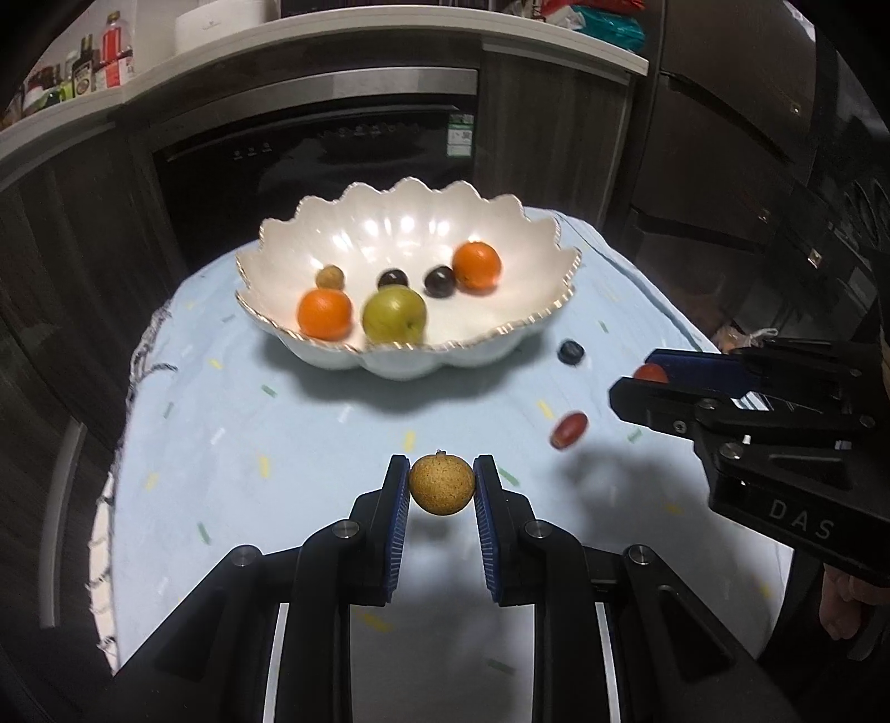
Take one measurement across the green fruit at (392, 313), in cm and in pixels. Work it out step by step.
Actual size ≈ 4.5 cm
Edge pixels: (362, 313), (426, 314)
Apparent size = √((426 - 362)² + (314 - 313)²) = 64 px
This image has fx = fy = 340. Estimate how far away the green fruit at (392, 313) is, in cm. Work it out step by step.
Depth = focal length · actual size / apparent size = 340 · 4.5 / 64 = 23.9 cm
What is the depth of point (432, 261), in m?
0.343
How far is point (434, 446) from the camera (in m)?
0.212
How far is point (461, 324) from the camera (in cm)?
27.8
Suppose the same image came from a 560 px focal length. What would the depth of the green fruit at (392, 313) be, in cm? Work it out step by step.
Depth = focal length · actual size / apparent size = 560 · 4.5 / 64 = 39.4 cm
